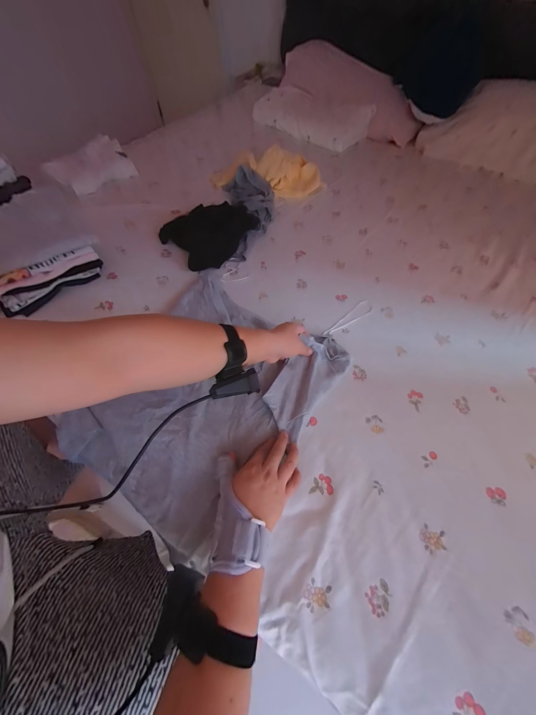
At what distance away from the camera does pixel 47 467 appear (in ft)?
1.600

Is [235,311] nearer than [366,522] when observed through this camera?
No

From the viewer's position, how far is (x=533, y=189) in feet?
2.851

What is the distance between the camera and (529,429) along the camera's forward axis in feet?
1.433

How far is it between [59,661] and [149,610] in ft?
0.314

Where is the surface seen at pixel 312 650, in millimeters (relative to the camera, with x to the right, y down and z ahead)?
(54, 351, 302)

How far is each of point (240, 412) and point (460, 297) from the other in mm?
609

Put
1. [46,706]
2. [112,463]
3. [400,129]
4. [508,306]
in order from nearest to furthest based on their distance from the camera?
[46,706] → [112,463] → [508,306] → [400,129]

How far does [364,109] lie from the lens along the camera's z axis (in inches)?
40.73

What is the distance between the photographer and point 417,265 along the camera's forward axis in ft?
2.226

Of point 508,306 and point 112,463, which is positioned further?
point 508,306

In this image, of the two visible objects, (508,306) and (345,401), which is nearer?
(345,401)

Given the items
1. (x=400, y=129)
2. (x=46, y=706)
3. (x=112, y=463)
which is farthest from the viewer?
(x=400, y=129)

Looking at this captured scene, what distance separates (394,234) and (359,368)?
494 millimetres

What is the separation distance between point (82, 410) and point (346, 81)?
5.096 ft

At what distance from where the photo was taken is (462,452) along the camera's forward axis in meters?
0.414

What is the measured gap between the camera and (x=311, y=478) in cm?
39.7

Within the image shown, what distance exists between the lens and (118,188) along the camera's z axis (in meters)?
0.835

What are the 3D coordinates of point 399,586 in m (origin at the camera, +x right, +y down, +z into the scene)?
(0.169, 0.293, 0.323)

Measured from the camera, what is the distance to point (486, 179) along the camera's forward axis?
90.7 centimetres

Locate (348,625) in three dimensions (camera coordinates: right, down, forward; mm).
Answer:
(97, 325, 306)

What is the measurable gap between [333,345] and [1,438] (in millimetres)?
654

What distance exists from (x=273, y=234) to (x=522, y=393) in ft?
2.259
